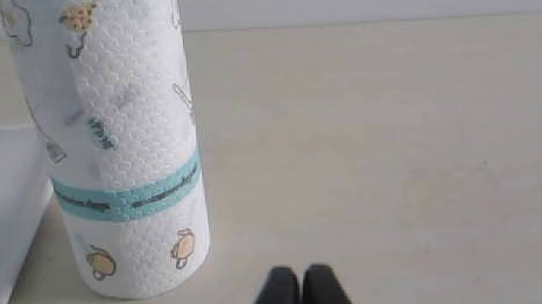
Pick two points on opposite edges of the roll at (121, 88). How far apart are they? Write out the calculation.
Real span ≈ 7.7 cm
Endpoints: (27, 102), (187, 79)
Apparent span = √((187 − 27)² + (102 − 79)²) = 162 px
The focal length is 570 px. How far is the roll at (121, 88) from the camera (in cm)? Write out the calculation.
Depth = focal length × real span / apparent span = 570 × 7.7 / 162 = 27.1 cm
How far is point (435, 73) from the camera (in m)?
0.57
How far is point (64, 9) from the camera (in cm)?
24.3
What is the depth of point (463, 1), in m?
0.67
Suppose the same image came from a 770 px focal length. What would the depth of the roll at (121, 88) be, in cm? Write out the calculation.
Depth = focal length × real span / apparent span = 770 × 7.7 / 162 = 36.6 cm
